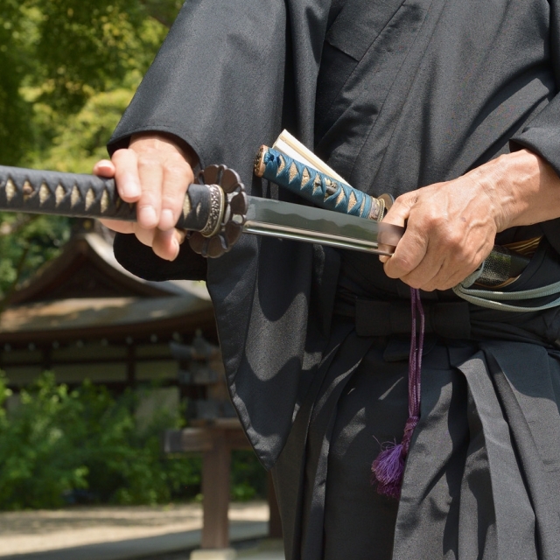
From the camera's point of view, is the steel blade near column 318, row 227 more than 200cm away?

no

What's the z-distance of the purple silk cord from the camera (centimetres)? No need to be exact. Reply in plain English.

In this image, the depth of the purple silk cord is roughly 136cm.

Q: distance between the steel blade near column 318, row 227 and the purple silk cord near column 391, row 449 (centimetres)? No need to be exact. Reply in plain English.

The 3D distance between the steel blade near column 318, row 227 and the purple silk cord near column 391, row 449 comes to 28cm.

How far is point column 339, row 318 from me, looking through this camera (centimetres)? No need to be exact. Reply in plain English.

In camera coordinates, point column 339, row 318 has a depth of 147cm.

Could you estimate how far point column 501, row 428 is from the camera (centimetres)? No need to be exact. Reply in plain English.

Point column 501, row 428 appears at a camera distance of 134cm.

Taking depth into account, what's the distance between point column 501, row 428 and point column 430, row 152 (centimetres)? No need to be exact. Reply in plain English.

The straight-line distance between point column 501, row 428 and point column 430, row 152 is 29cm.

